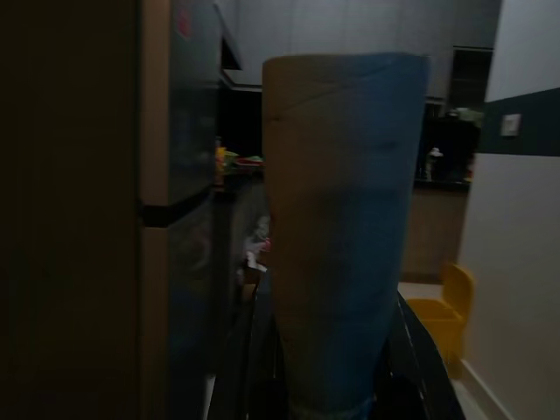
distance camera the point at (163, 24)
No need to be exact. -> The distance between the lens and the point at (163, 24) is 0.54 m.
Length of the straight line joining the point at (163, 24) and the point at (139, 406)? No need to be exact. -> The Euclidean distance from the point at (163, 24) to the point at (139, 406) measures 0.68 m.
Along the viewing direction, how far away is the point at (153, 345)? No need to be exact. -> In this image, the depth of the point at (153, 345) is roughly 0.65 m.
